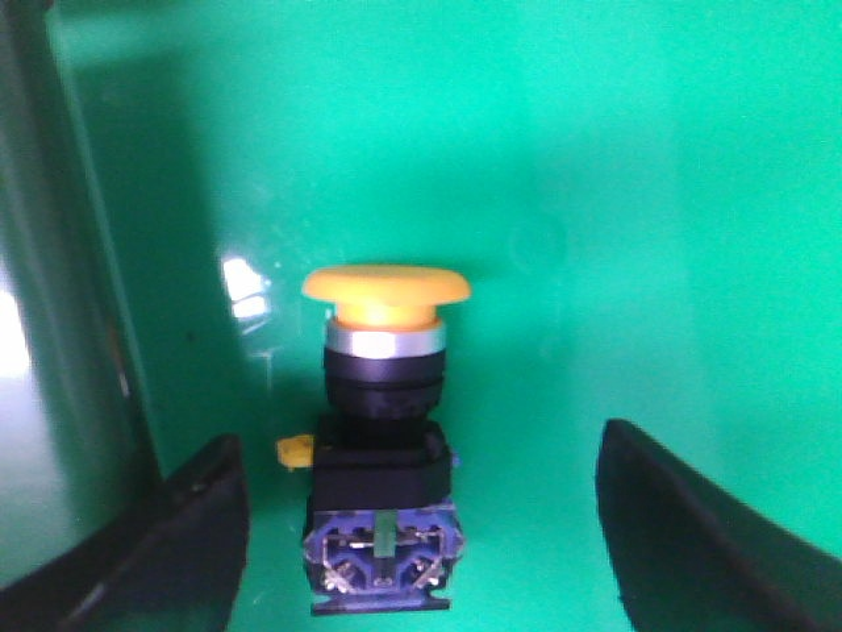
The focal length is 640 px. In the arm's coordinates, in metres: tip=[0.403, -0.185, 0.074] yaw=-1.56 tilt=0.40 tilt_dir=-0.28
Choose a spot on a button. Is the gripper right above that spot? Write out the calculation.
Button: pixel (384, 448)
Spot straight below the gripper: (421, 461)
Gap right in the picture ≈ -0.007 m
Gap up in the picture ≈ 0.002 m
Picture right, in the arm's axes = (cos(yaw), sin(yaw)) = (cos(-1.56), sin(-1.56)) = (0.011, -1.000)
Picture up, in the arm's axes = (-sin(yaw), cos(yaw)) = (1.000, 0.011)
Move = gap right × picture right + gap up × picture up = -0.007 × (0.011, -1.000) + 0.002 × (1.000, 0.011) = (0.002, 0.007) m
Target = tip + move = (0.403, -0.185) + (0.002, 0.007) = (0.405, -0.178) m
Length of the move = √(0.002² + 0.007²) = 0.007 m
Lined up (within 0.02 m)? 0.007 < 0.02, so yes
